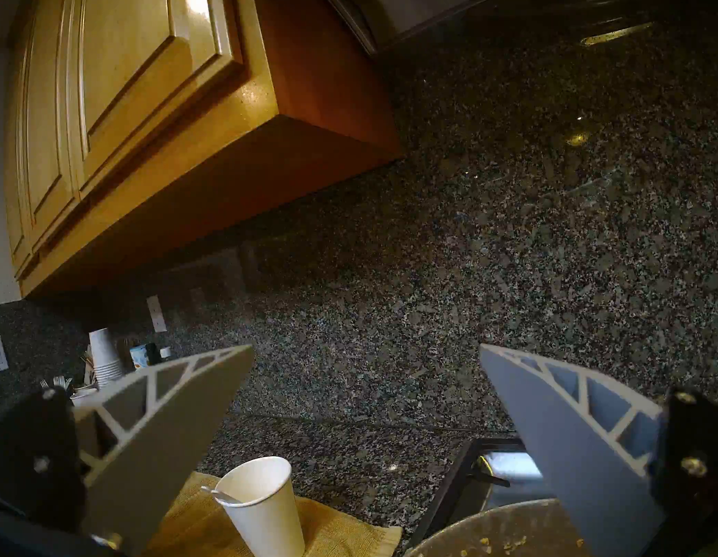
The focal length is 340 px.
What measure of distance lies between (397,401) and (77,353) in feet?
3.941

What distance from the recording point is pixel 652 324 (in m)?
0.378

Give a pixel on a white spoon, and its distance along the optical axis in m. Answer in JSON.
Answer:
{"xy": [221, 495], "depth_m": 0.343}

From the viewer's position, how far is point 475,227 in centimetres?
47.5

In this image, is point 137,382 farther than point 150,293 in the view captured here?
No

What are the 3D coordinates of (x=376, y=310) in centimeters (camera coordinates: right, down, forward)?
(3.0, 5.6, 58.6)

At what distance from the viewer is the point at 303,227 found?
635 millimetres

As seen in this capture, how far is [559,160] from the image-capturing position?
1.318ft

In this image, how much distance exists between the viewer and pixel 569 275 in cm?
42.3

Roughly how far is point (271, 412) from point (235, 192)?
0.540 meters

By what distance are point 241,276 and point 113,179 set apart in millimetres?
351

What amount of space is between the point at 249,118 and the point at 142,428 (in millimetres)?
292

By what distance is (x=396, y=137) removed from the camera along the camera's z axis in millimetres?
493

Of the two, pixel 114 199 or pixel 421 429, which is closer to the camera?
pixel 114 199

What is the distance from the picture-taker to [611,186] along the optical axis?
0.377 metres

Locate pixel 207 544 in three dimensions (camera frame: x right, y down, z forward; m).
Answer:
(-0.202, 0.355, 0.396)

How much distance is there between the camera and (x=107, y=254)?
666mm

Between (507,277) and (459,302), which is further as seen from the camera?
(459,302)
